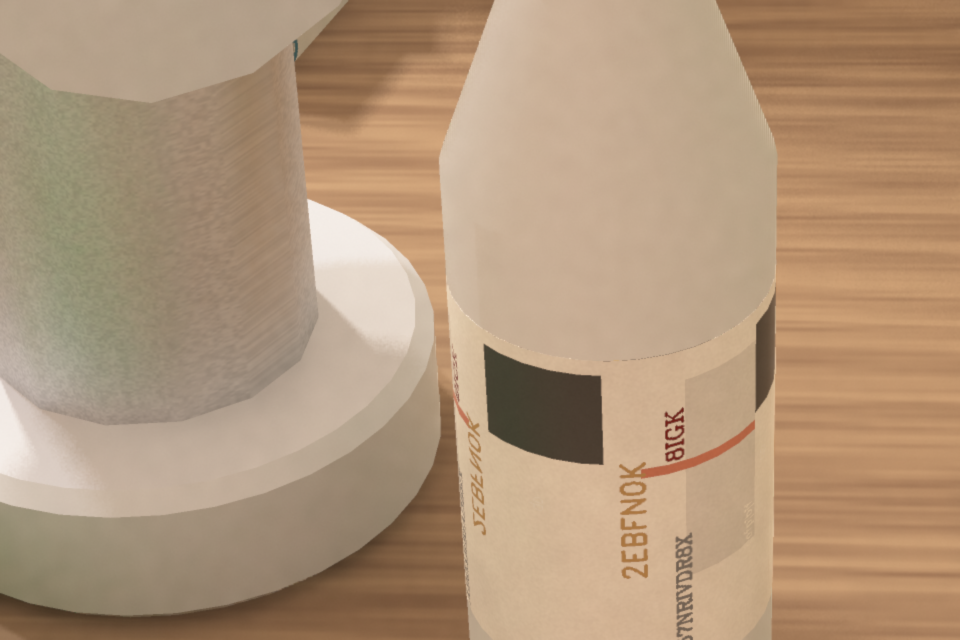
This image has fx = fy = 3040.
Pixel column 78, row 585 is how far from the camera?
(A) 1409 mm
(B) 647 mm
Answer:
B
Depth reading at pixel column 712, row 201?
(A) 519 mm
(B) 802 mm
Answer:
A
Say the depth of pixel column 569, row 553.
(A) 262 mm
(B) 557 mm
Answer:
B
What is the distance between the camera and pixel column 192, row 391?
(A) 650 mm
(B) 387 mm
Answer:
A
